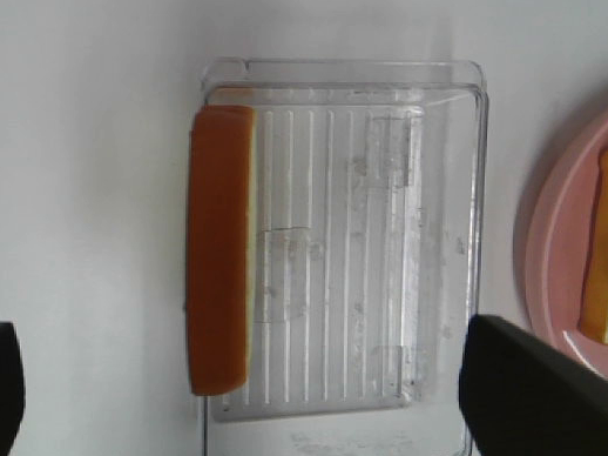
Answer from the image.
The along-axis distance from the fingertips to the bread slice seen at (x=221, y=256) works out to 5 cm.
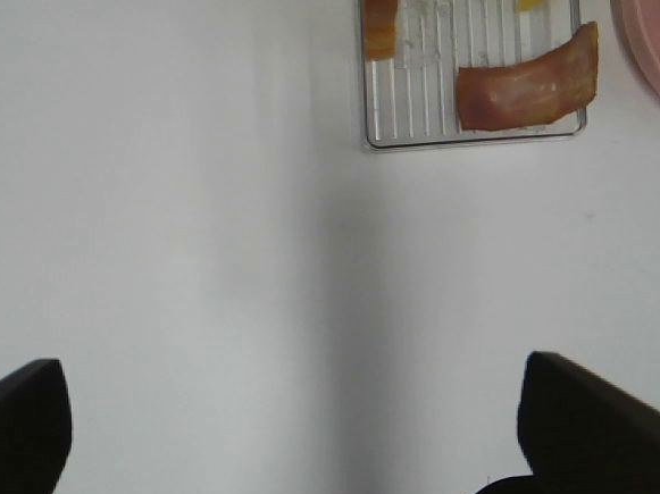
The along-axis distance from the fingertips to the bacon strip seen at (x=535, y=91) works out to 26 cm.
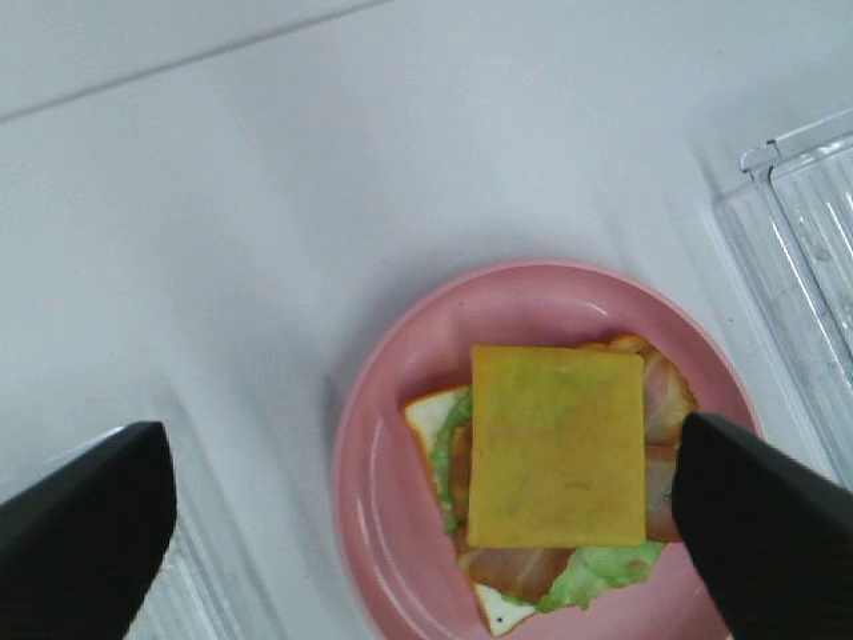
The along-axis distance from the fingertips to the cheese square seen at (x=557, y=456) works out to 15 cm.
